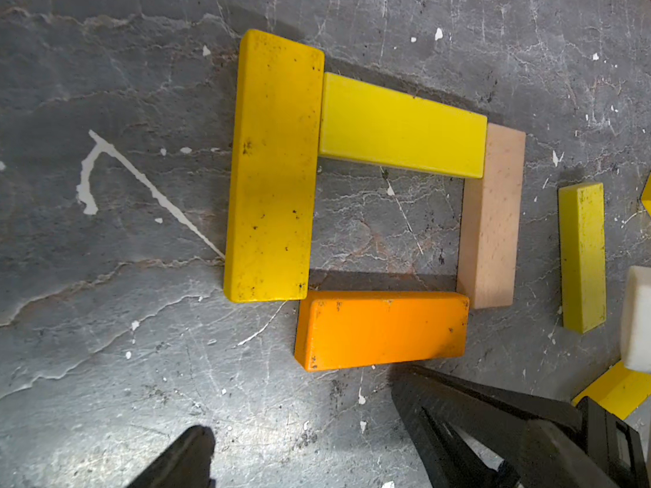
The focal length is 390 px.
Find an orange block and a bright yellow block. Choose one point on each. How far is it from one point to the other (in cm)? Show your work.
Orange block: pixel (357, 330), depth ≈ 16.6 cm
Bright yellow block: pixel (580, 197), depth ≈ 24.3 cm
Difference in the image plane ≈ 14.7 cm
Depth difference = 24.3 - 16.6 = 7.7 cm
Total distance = sqrt(difference in the image plane^2 + depth difference^2) = sqrt(14.7^2 + 7.7^2) = 16.6 cm
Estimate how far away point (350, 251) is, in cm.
17.7
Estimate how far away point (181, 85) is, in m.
0.138
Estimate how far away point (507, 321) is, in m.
0.236
